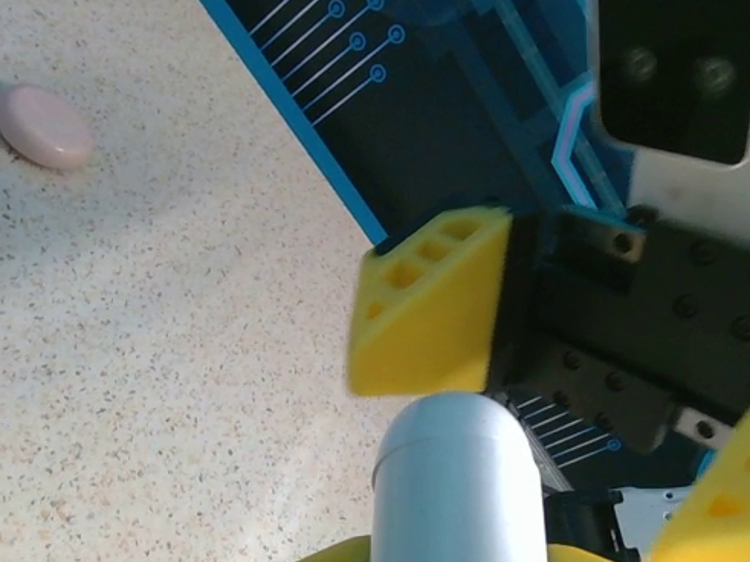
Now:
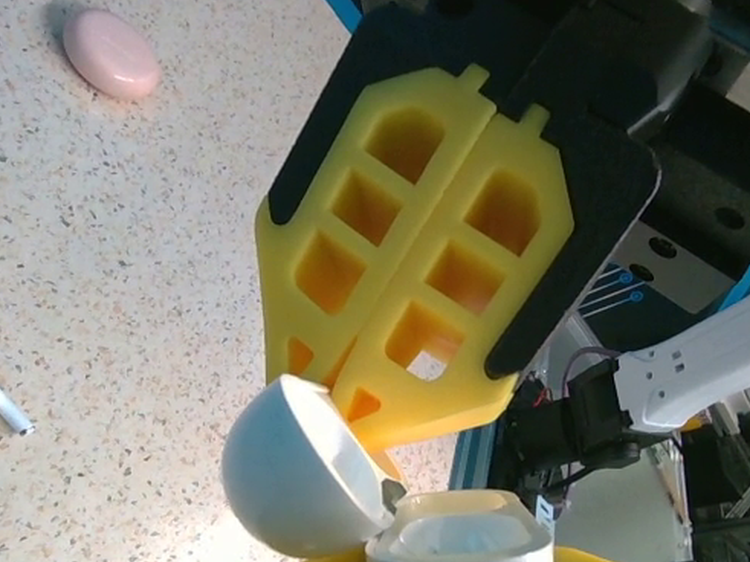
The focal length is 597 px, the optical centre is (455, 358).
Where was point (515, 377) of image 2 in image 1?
moved
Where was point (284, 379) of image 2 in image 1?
moved
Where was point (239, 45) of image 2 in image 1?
[195, 154]
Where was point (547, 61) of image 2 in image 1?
moved
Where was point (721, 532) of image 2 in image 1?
out of view
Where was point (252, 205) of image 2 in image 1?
[174, 287]
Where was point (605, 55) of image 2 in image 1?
moved
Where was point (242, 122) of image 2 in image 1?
[181, 215]
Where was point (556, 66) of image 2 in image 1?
moved
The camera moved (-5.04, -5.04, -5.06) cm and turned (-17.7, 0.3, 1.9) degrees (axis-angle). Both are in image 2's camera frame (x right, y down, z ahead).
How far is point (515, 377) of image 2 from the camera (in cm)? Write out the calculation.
Same point in image 1: it moved, so can't triangulate
Depth ≈ 9.0 cm
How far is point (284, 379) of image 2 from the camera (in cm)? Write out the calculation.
Same point in image 1: it moved, so can't triangulate
Depth ≈ 7.2 cm
